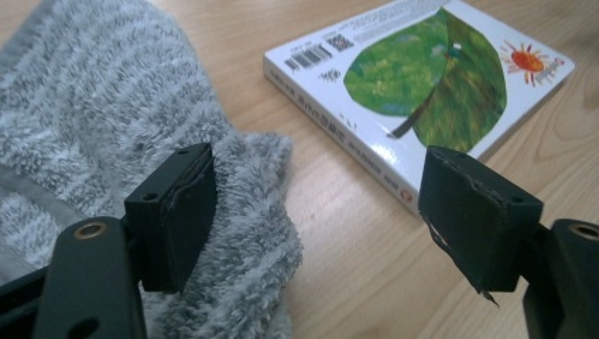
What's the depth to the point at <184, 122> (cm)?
about 12.2 centimeters
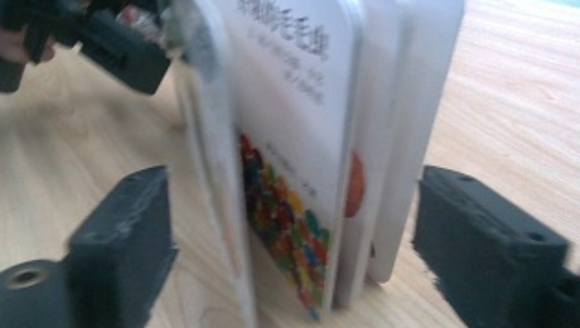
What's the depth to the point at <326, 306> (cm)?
about 15.8 centimeters
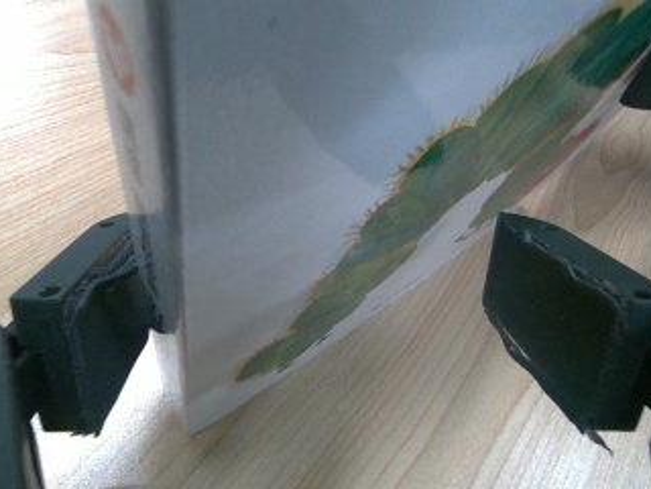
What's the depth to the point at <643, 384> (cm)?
about 6.1 centimeters
